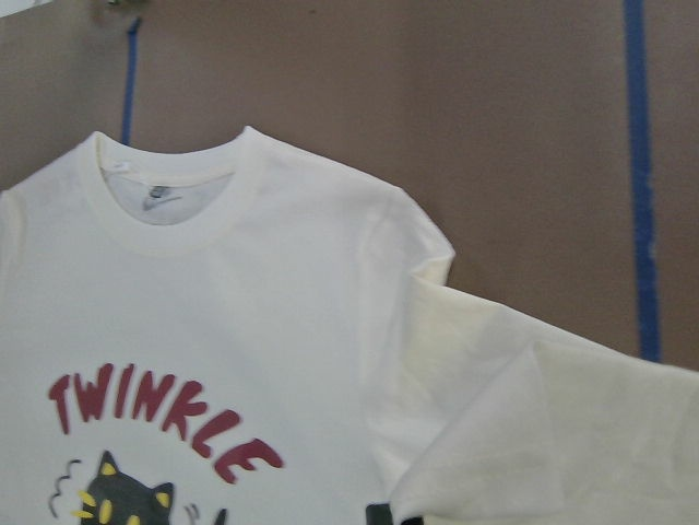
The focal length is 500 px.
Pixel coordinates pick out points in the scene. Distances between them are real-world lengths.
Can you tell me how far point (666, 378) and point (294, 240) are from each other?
241mm

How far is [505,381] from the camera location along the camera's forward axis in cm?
23.0

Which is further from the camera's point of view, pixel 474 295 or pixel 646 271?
pixel 474 295

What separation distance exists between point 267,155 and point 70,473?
310 millimetres

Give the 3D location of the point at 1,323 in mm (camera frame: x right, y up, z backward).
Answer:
(-336, -60, -484)

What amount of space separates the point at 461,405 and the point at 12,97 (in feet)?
1.767

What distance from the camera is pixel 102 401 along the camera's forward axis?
0.415 metres

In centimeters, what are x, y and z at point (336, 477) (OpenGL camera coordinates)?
(-0.9, -13.9, -32.4)

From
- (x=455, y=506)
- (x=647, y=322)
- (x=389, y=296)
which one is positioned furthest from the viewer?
(x=389, y=296)

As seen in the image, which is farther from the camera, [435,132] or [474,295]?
[435,132]

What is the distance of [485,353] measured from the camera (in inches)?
11.90

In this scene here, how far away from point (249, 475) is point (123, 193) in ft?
0.858

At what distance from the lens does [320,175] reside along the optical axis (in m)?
0.365

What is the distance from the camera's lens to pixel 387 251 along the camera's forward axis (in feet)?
1.105

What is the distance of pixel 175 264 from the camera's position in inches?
16.09

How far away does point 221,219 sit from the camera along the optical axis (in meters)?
0.396

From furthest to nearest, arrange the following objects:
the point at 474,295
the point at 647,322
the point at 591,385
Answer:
the point at 474,295
the point at 647,322
the point at 591,385

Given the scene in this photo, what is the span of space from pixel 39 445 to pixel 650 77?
53.6cm

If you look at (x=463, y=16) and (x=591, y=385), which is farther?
(x=463, y=16)

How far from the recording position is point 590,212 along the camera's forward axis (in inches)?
11.39

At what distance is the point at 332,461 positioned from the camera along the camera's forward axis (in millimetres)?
327

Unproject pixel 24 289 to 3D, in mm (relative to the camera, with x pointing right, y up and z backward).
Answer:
(-309, -27, -477)

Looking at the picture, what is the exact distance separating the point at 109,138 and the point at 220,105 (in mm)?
122
